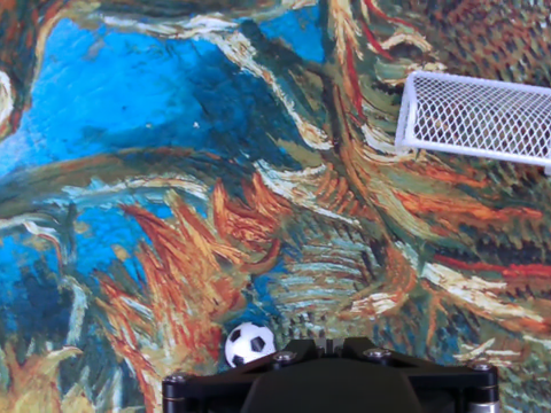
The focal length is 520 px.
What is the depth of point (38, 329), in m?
0.397
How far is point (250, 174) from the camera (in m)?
0.388
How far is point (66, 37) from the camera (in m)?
0.387
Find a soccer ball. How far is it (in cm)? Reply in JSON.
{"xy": [249, 344], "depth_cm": 35.9}
